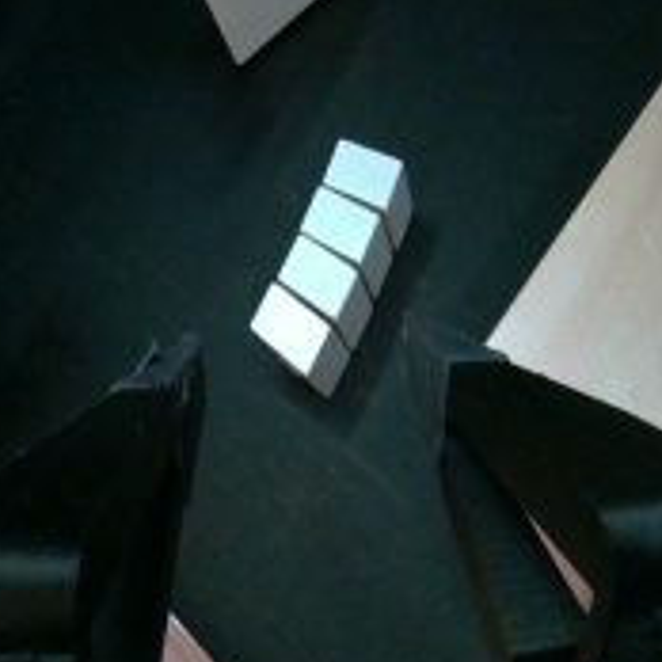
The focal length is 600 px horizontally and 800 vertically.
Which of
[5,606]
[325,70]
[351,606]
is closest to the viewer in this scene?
[5,606]

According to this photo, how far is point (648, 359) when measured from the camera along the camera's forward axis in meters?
0.160

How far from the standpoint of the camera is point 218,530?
29.1cm

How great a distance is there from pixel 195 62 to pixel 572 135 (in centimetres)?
22.4

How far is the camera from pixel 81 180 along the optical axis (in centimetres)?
37.8

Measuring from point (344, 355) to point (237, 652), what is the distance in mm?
113

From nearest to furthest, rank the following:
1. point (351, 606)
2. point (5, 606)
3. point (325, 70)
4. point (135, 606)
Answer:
1. point (5, 606)
2. point (135, 606)
3. point (351, 606)
4. point (325, 70)

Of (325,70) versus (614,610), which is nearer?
(614,610)

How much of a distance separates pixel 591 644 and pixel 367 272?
7.88 inches

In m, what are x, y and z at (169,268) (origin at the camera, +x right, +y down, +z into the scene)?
(-0.094, -0.027, 0.338)

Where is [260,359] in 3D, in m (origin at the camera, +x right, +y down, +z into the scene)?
(-0.036, 0.011, 0.306)

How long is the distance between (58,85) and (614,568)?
0.434m

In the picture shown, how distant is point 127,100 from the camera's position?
0.382 metres

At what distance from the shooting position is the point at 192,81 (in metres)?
0.366

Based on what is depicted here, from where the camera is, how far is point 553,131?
0.928ft

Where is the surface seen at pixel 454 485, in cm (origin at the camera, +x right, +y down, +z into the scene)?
(2.5, 2.3, 12.5)

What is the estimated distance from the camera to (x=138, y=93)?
38.0 centimetres

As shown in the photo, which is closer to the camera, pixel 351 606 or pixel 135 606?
pixel 135 606

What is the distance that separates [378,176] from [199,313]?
4.54 inches

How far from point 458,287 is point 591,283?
0.378 feet

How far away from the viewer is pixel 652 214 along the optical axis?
0.166 meters

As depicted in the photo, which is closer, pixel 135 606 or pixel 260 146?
pixel 135 606

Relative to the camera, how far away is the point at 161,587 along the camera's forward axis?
0.110 metres
